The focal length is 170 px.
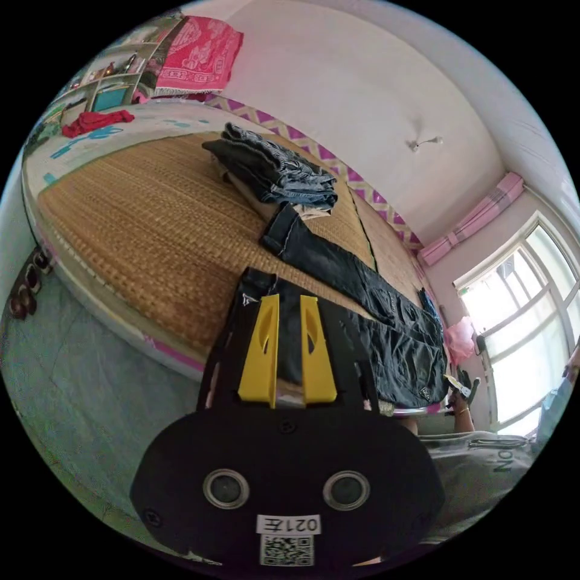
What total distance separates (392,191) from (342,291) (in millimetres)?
4146

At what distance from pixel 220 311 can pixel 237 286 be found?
4.34 inches

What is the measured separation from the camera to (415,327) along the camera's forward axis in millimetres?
1439

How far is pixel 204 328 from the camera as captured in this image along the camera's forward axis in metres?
0.44

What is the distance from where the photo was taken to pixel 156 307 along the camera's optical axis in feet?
1.25

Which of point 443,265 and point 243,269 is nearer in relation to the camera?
point 243,269

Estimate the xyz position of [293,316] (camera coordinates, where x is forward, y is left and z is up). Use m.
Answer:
(0.626, 0.002, -0.078)

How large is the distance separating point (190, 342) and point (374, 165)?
452.8cm

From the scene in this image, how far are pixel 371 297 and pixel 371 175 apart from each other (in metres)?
3.72

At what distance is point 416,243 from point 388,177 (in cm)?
223.7

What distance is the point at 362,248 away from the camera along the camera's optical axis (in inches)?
58.41

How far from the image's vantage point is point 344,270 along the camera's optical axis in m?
1.05

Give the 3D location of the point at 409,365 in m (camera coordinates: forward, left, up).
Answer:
(1.016, -0.852, -0.509)

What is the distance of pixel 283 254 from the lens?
0.78 m

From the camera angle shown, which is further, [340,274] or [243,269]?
[340,274]

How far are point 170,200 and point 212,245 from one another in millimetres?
352

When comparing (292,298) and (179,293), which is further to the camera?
(292,298)

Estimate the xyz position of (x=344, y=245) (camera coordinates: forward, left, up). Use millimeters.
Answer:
(1256, -390, 390)

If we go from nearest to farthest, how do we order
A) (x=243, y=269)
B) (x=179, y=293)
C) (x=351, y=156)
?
(x=179, y=293)
(x=243, y=269)
(x=351, y=156)

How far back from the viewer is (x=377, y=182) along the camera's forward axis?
10.645 feet

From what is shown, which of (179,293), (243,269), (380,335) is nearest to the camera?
(179,293)

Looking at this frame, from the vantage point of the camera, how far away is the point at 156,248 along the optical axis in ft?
1.52

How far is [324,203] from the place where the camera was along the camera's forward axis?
1.23m
